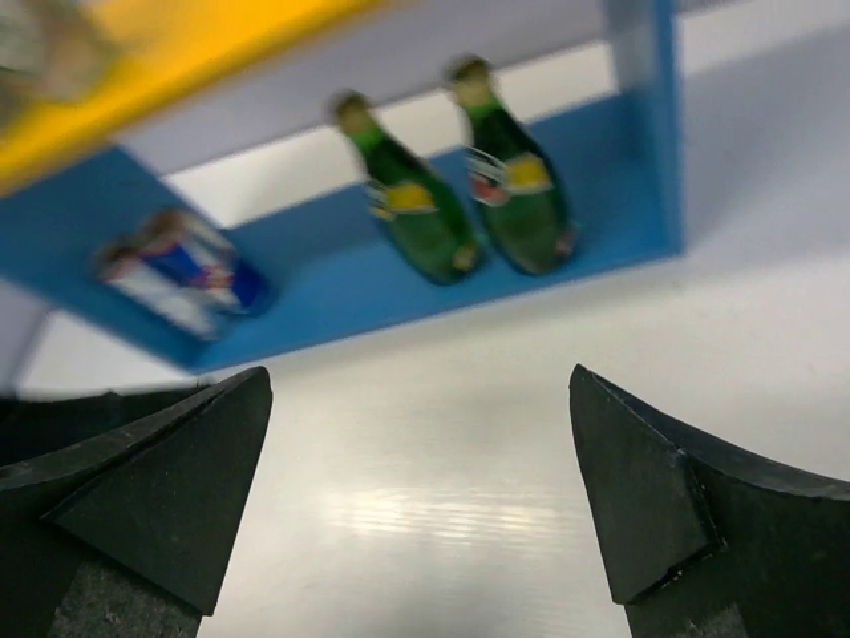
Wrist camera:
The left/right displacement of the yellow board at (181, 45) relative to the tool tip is 14.1 centimetres to the left.
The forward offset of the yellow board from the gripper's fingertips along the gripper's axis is 22.3 centimetres.
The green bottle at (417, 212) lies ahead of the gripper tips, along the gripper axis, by 23.3 centimetres.
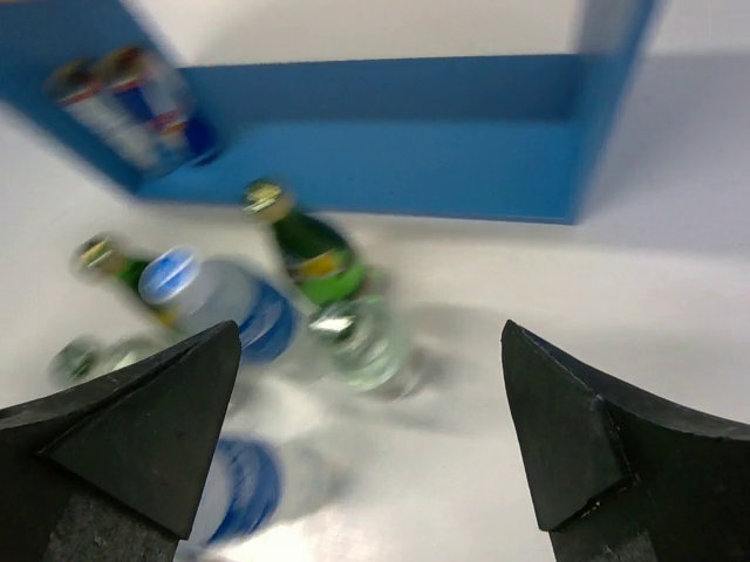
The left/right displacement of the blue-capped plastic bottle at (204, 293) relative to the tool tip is 9.9 centimetres to the left.
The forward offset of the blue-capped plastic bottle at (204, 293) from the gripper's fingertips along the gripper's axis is 8.1 centimetres.
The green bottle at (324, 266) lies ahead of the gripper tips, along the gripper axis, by 15.0 centimetres.
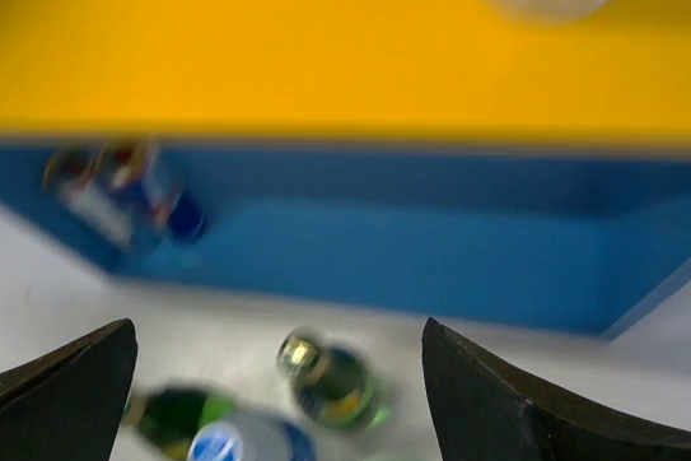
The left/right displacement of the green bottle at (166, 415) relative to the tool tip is 8.5 centimetres to the left.
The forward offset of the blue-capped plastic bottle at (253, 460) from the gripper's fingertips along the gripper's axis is 1.5 centimetres.
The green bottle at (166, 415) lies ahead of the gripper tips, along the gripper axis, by 6.5 centimetres.
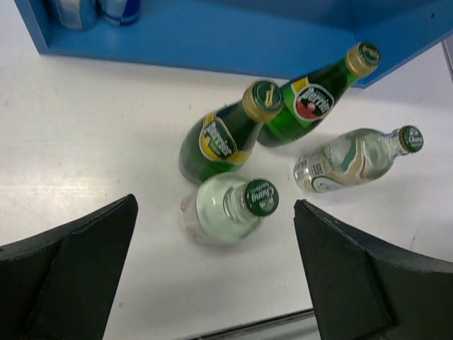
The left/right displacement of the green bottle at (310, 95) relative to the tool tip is 9.3 centimetres to the right.
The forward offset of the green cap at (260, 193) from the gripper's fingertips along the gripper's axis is 3.1 centimetres.
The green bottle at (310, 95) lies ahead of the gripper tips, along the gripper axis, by 16.6 centimetres.
